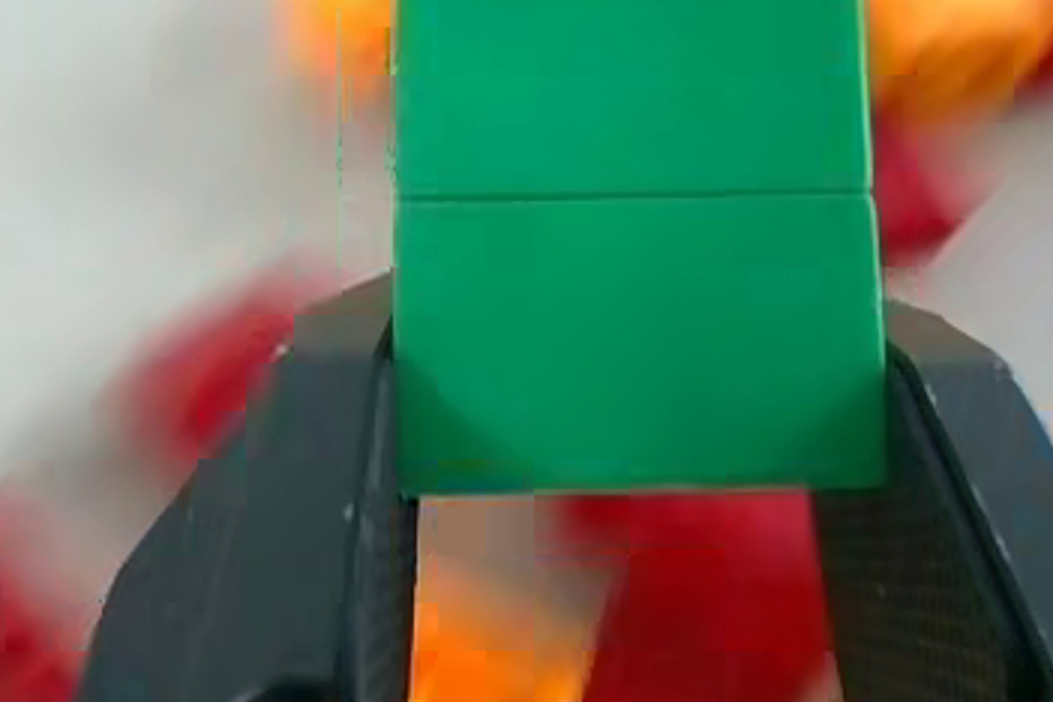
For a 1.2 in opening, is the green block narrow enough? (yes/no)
Yes
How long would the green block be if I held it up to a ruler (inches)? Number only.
1.3
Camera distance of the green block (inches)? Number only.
3.2
